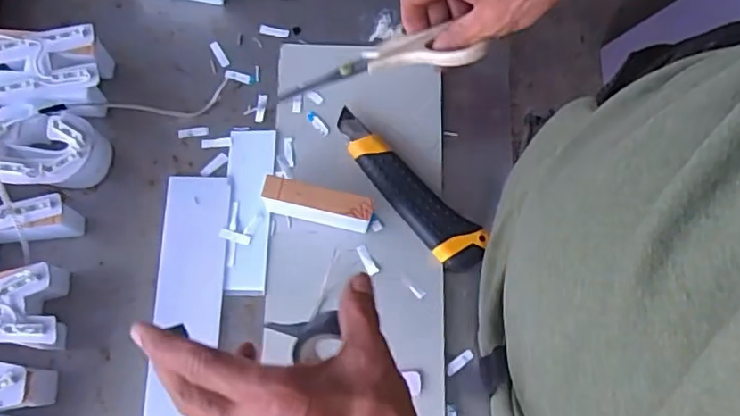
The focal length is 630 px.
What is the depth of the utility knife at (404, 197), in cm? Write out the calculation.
Opposite edges: (337, 126), (483, 256)
Actual span across the view: about 15.7 cm
Apparent span = sqrt((483 - 337)^2 + (256 - 126)^2) = 195 px
Distance = focal length * actual span / apparent span = 630 * 15.7 / 195 = 50.7 cm
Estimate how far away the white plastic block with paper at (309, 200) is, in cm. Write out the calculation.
Opposite edges: (261, 191), (372, 216)
Actual span across the view: about 8.7 cm
Apparent span = sqrt((372 - 261)^2 + (216 - 191)^2) = 114 px
Distance = focal length * actual span / apparent span = 630 * 8.7 / 114 = 48.1 cm
